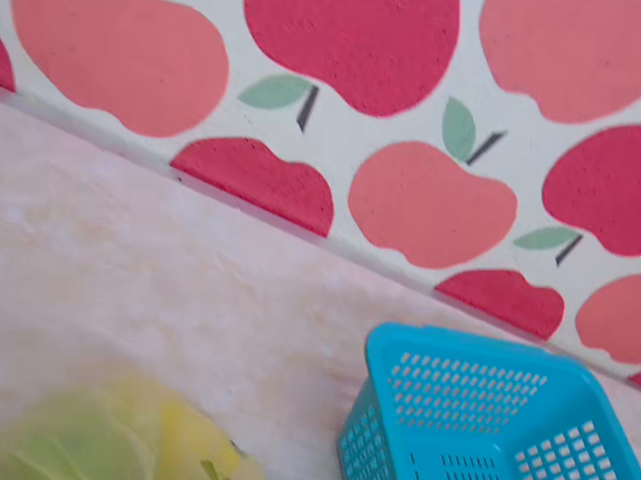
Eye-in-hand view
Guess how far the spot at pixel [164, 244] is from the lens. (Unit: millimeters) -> 495 mm
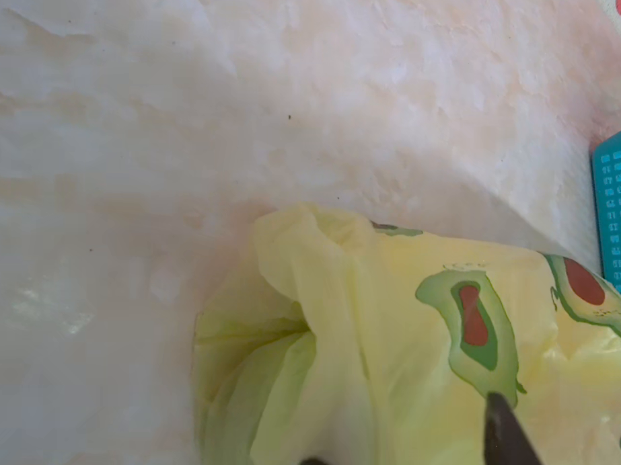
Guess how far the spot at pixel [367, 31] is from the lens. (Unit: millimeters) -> 272 mm
